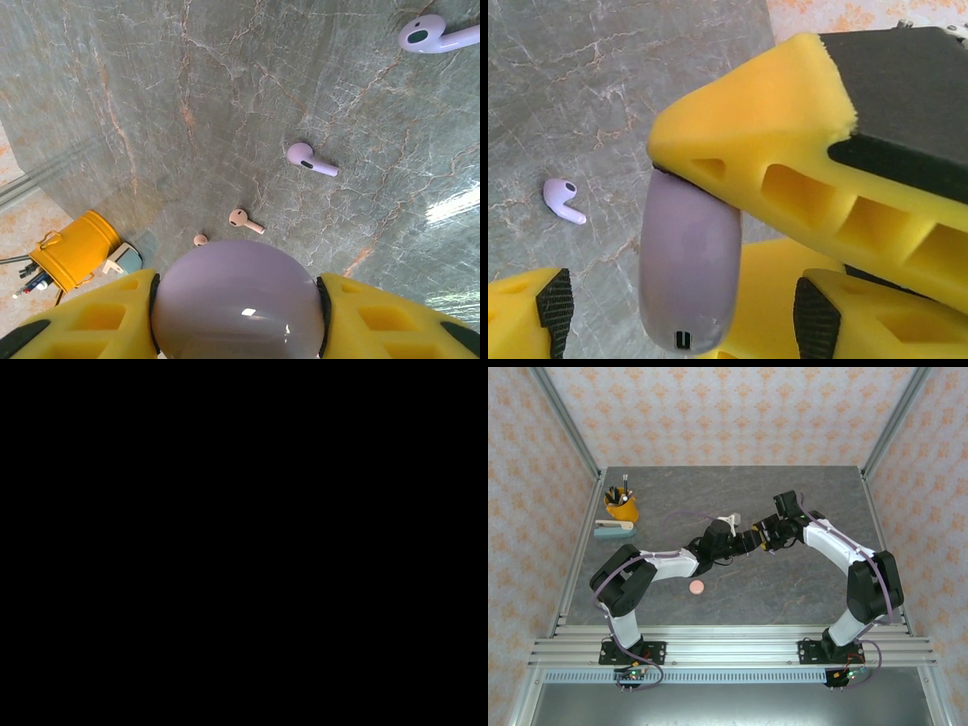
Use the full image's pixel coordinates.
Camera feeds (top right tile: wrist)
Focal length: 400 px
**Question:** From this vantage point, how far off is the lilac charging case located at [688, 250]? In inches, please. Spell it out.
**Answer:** three inches

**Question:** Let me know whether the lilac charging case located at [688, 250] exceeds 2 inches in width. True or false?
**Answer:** false

